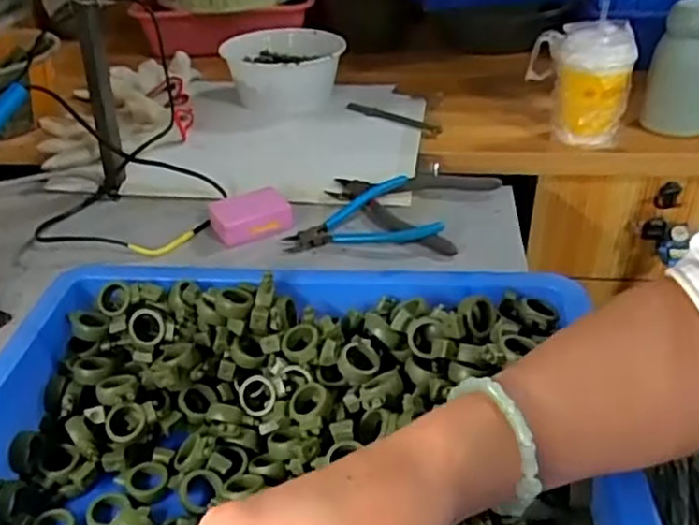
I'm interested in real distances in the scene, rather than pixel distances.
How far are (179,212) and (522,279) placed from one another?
42.0cm

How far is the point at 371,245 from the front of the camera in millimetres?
654

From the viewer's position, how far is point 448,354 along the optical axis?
0.415 m

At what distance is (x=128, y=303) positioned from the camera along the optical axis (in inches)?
18.60

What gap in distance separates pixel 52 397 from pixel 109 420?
48 mm

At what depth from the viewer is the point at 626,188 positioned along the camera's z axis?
2.697 ft

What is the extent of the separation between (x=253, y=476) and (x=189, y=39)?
886mm

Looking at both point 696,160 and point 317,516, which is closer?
point 317,516

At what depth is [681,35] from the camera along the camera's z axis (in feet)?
2.570

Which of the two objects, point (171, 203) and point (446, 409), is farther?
point (171, 203)

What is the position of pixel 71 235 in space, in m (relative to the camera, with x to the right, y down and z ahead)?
(-0.279, -0.027, 0.669)

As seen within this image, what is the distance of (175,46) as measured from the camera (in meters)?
1.109

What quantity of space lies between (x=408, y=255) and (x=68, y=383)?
1.090 ft

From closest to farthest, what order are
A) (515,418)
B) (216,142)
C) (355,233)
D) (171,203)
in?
(515,418) < (355,233) < (171,203) < (216,142)

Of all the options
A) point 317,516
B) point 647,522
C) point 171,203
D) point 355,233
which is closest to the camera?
point 317,516

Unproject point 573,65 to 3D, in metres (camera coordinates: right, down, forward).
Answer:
(0.242, -0.214, 0.765)

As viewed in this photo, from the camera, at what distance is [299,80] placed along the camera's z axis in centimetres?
89.6

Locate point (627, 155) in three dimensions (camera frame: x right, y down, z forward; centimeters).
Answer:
(31.4, -12.1, 80.0)

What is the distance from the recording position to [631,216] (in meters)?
0.848

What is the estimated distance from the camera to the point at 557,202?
2.765 ft

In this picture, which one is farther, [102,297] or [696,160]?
[696,160]

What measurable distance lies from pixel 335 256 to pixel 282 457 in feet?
0.927

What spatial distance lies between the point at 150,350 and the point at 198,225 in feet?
0.924
